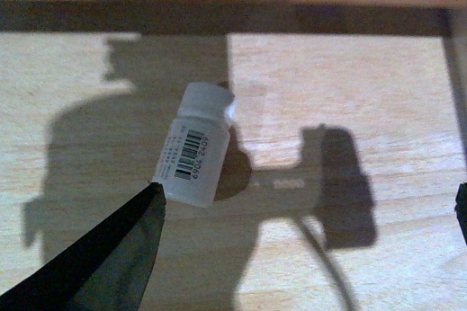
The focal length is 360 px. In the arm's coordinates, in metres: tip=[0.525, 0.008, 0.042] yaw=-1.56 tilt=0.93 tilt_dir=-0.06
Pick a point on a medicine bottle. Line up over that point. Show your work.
Medicine bottle: pixel (196, 153)
Where the gripper would land: (276, 229)
Gap right in the picture: about -0.039 m
Gap up in the picture: about 0.028 m
Picture right, in the arm's axes = (cos(yaw), sin(yaw)) = (cos(-1.56), sin(-1.56)) = (0.011, -1.000)
Picture up, in the arm's axes = (-sin(yaw), cos(yaw)) = (1.000, 0.011)
Move = gap right * picture right + gap up * picture up = -0.039 * (0.011, -1.000) + 0.028 * (1.000, 0.011) = (0.028, 0.039) m
New position = tip + move = (0.525, 0.008) + (0.028, 0.039) = (0.553, 0.047) m
Length of the move = sqrt(0.028^2 + 0.039^2) = 0.048 m
Lined up already (within 0.02 m)? 0.048 >= 0.02, so no
